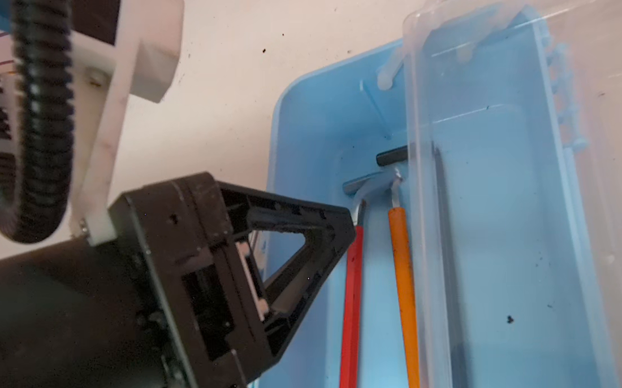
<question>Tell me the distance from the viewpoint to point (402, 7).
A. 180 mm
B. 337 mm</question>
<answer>B</answer>
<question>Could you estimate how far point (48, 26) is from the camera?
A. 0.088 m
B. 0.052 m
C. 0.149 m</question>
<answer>A</answer>
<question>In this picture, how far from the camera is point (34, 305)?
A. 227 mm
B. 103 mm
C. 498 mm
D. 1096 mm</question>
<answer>B</answer>
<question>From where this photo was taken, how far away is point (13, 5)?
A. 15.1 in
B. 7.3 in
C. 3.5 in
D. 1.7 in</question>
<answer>C</answer>
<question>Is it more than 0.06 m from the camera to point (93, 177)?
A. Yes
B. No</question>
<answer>A</answer>
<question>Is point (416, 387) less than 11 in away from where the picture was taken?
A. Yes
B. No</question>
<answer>A</answer>
